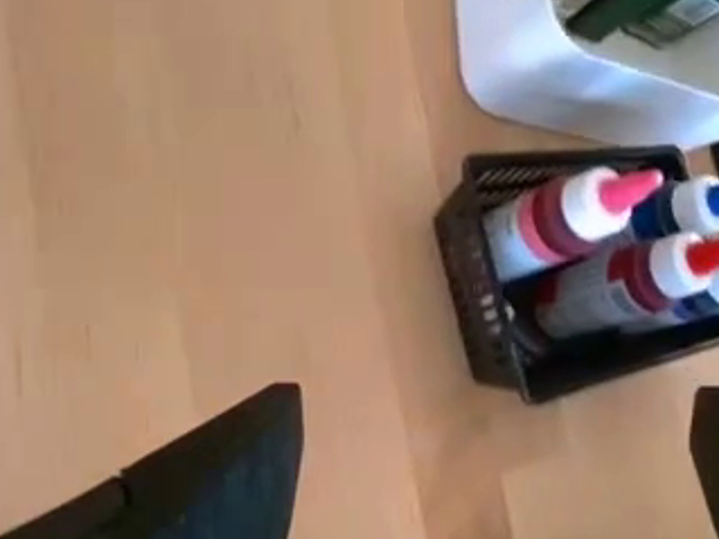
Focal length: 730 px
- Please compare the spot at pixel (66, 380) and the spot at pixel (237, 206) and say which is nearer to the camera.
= spot at pixel (66, 380)
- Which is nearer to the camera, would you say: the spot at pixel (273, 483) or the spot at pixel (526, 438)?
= spot at pixel (273, 483)
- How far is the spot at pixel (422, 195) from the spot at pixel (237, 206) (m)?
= 0.097
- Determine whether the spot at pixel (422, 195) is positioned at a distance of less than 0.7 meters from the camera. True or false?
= true
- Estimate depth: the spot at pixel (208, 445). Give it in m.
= 0.084
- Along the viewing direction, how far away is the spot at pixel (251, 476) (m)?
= 0.085
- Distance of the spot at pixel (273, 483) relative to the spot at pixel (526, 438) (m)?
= 0.295
